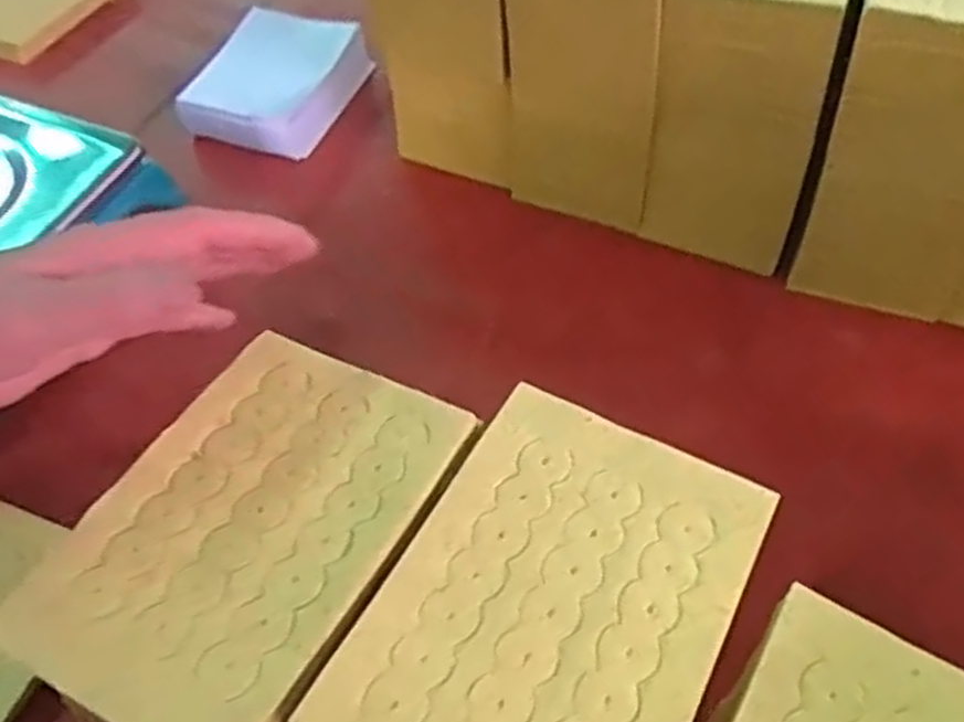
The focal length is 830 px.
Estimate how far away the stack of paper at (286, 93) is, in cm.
80.1
